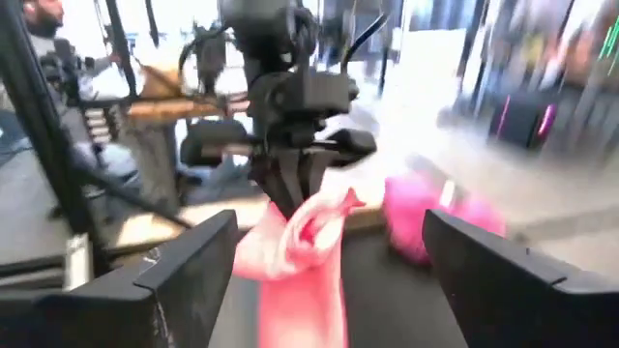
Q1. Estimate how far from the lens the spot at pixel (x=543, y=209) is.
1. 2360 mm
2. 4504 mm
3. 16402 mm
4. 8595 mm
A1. 1. 2360 mm

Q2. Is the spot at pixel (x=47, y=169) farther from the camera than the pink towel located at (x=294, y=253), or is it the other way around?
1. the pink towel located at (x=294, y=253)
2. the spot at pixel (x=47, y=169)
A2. 2. the spot at pixel (x=47, y=169)

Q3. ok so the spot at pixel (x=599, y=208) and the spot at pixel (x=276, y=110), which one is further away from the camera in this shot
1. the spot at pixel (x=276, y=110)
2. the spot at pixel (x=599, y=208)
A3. 2. the spot at pixel (x=599, y=208)

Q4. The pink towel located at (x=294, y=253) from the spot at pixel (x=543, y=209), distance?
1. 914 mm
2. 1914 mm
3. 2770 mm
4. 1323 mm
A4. 3. 2770 mm

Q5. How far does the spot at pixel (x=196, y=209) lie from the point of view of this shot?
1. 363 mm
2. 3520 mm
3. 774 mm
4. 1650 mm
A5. 3. 774 mm

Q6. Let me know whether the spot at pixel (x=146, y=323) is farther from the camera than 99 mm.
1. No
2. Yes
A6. 1. No

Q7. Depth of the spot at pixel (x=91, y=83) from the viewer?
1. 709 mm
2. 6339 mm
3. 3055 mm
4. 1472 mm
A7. 4. 1472 mm

